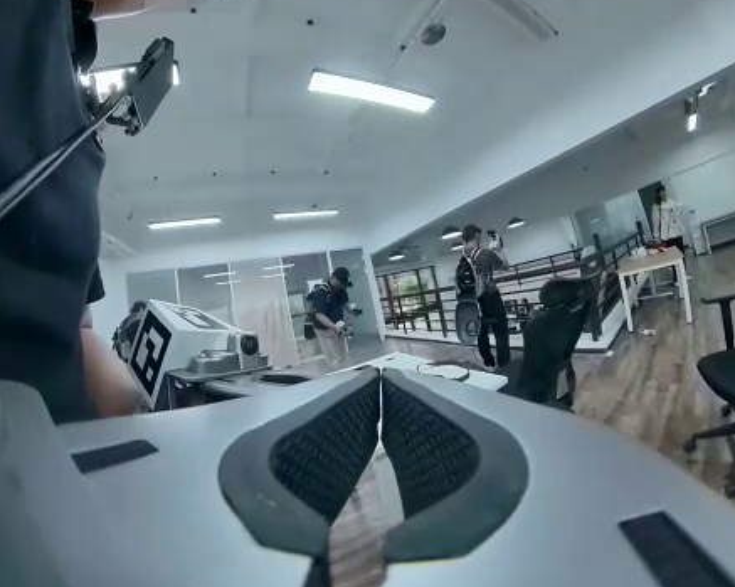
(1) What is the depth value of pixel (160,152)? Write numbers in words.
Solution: Two hundred sixty-nine centimetres.
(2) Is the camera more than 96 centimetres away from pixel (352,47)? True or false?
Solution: True.
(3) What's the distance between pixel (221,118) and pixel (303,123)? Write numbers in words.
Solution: One hundred eight centimetres.
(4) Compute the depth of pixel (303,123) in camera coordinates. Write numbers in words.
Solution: Two hundred eighty-nine centimetres.
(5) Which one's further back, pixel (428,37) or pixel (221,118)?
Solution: Pixel (221,118).
